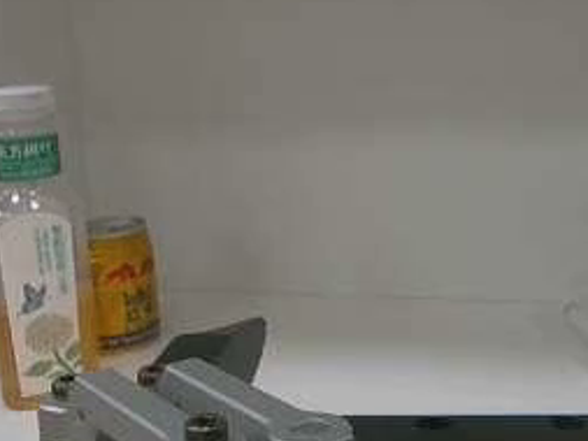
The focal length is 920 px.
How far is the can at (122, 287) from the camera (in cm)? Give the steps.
Real size ≈ 9.3 cm
Edges: (117, 219), (127, 346)
Apparent size = √((127 - 117)² + (346 - 219)²) = 127 px
Depth = focal length · real size / apparent size = 920 · 9.3 / 127 = 67.4 cm
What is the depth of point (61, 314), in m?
0.571
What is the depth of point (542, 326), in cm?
67.6
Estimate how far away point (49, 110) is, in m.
0.578
